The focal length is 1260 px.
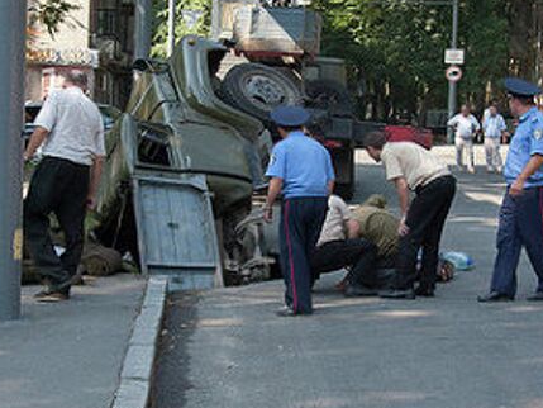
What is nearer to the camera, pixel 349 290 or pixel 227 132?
pixel 349 290

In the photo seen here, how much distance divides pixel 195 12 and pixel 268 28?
21.1 metres

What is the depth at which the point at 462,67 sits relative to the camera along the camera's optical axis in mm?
51217

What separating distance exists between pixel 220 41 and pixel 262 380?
1259 cm

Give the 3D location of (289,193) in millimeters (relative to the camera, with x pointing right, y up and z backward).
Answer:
(140, 85, -9932)

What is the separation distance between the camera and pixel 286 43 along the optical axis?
68.2 ft

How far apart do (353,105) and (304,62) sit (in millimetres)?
1109

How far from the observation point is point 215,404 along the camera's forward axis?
7.03 meters

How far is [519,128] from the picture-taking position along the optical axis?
1040 cm

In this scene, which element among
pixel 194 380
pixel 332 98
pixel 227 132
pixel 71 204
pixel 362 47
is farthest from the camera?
pixel 362 47

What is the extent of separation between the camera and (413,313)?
9752mm

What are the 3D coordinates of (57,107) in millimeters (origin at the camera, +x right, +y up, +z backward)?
(-1622, 734, -9542)

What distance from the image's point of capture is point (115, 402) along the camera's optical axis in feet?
21.0

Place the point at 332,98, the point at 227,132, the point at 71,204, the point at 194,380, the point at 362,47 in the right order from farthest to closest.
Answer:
the point at 362,47, the point at 332,98, the point at 227,132, the point at 71,204, the point at 194,380

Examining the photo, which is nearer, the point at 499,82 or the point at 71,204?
the point at 71,204

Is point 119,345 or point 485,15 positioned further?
point 485,15

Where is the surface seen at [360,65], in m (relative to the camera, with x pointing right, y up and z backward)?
(3.69, 5.77, -52.50)

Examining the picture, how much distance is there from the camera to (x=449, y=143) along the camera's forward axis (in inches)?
1956

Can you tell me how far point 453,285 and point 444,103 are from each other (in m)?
45.9

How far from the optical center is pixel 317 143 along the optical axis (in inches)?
399

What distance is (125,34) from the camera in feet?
203

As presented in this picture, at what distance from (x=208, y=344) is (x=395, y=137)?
295cm

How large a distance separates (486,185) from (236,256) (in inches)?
529
